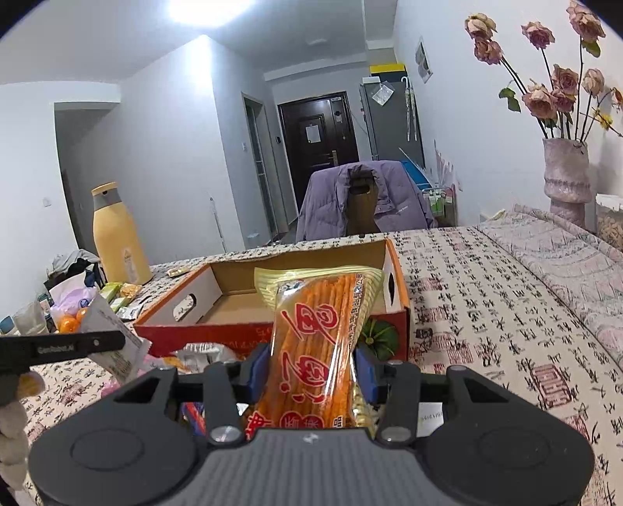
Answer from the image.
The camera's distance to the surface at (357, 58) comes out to 350.7cm.
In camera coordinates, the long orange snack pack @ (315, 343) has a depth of 14.0cm.
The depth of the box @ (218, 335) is 28.9cm.
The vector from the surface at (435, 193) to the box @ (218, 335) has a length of 192.5cm.
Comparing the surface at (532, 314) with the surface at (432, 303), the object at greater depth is the surface at (432, 303).
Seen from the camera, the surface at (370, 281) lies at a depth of 16.7cm.
